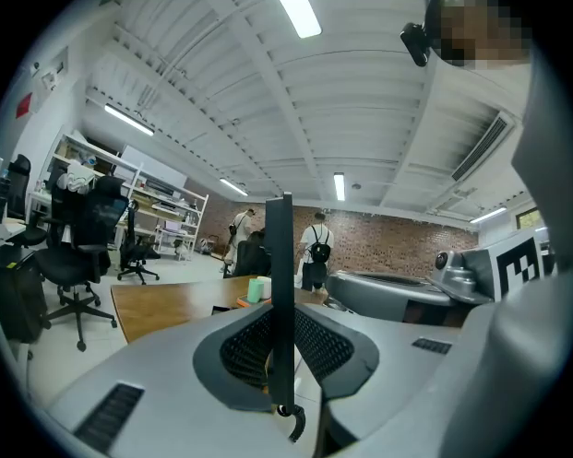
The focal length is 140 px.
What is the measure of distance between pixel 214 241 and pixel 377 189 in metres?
5.18

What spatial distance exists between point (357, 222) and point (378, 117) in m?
2.46

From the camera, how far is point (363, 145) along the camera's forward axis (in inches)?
70.84

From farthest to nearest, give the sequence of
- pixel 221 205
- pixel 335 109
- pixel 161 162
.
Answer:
pixel 221 205 > pixel 161 162 > pixel 335 109

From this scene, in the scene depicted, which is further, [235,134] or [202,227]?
[202,227]

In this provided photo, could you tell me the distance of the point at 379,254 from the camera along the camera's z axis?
114.54 inches

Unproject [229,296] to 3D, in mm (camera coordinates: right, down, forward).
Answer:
(-259, 307, 569)

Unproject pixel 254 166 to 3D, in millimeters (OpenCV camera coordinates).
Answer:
(-760, -1481, 3054)

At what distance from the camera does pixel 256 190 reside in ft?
14.64

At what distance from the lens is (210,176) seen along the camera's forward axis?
3.73 metres

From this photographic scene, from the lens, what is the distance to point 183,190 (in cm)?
287.4

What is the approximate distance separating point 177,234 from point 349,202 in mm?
4214

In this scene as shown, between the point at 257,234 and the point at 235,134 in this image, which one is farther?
the point at 235,134

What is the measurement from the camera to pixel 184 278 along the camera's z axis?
197.6cm

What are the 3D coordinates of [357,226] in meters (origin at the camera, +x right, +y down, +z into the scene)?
(1.786, -0.067, 3.269)

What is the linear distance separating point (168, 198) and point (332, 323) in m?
3.77

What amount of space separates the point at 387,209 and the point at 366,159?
165.7 cm

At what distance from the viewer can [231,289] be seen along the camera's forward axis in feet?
2.13

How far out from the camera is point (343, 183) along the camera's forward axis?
2.37 metres

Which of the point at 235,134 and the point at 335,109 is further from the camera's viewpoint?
the point at 235,134

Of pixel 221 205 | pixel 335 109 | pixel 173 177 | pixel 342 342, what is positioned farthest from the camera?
pixel 221 205

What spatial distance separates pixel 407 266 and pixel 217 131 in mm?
4860

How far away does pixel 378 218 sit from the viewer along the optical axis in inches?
122.24
